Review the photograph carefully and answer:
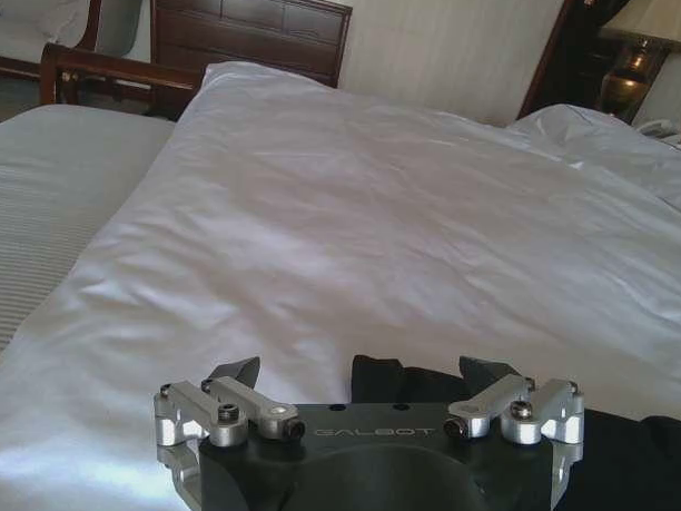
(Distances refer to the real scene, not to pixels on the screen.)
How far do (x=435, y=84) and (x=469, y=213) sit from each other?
302.2 cm

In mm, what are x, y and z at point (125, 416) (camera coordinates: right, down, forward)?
(-122, 92, 245)

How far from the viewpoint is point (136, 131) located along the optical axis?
1.198 metres

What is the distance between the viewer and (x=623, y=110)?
7.521 feet

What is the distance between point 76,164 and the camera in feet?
3.075

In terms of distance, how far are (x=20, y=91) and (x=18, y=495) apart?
3.184 metres

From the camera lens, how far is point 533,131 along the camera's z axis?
1.590 meters

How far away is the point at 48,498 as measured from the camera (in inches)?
7.96

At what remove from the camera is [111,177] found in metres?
0.917

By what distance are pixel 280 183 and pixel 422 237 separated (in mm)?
205

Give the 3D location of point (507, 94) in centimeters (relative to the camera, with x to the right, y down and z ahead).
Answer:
(131.0, -126.2, 346.6)

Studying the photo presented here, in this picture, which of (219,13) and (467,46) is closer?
(219,13)

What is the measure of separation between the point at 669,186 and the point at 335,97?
86.2 cm

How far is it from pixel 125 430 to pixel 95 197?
713mm

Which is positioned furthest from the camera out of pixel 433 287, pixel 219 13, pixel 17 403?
pixel 219 13

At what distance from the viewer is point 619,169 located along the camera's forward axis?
1168 mm

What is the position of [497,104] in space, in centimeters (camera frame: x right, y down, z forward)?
(124.2, -119.3, 349.4)

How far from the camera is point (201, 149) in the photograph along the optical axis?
675 millimetres

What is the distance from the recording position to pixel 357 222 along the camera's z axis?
0.528 metres

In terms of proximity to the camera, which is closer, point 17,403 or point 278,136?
point 17,403

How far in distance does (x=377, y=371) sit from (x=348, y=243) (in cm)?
21.4

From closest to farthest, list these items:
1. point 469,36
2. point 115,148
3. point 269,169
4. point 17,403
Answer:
point 17,403, point 269,169, point 115,148, point 469,36

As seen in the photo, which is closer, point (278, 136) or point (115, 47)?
point (278, 136)
